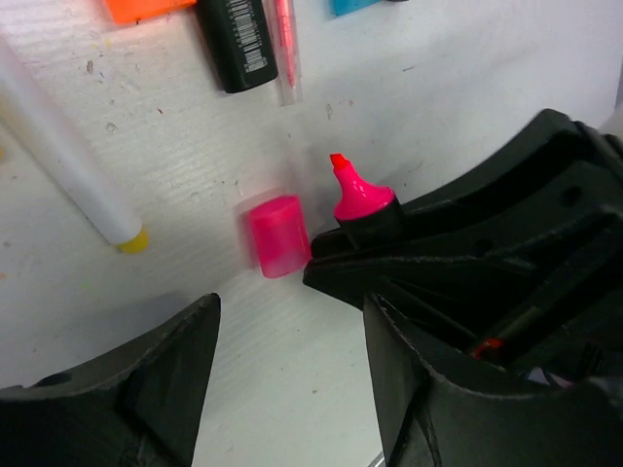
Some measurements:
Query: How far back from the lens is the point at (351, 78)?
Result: About 186 millimetres
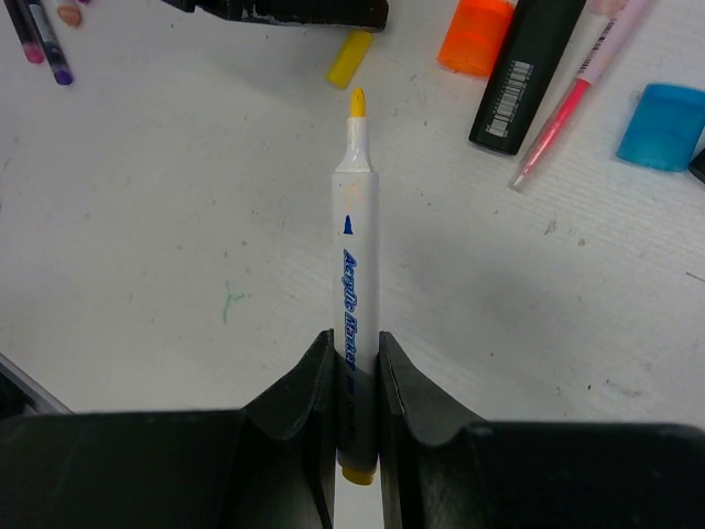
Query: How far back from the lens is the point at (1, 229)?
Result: About 343 millimetres
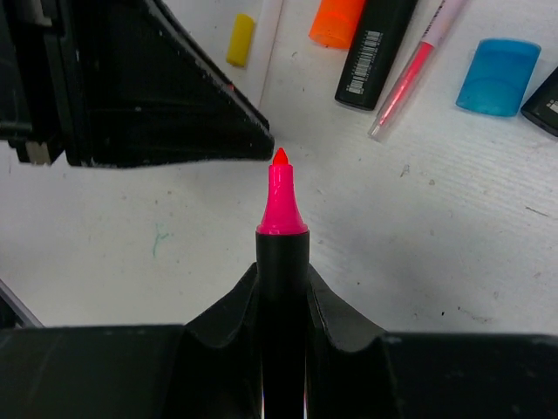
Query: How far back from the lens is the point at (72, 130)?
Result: About 129 millimetres
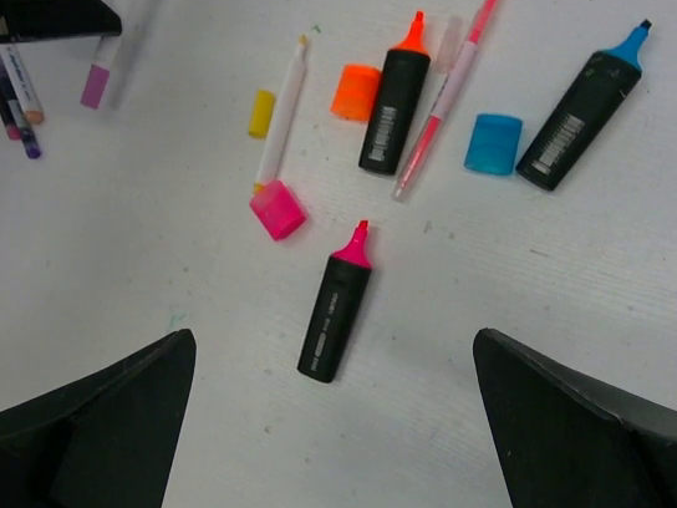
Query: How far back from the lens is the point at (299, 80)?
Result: About 327 millimetres
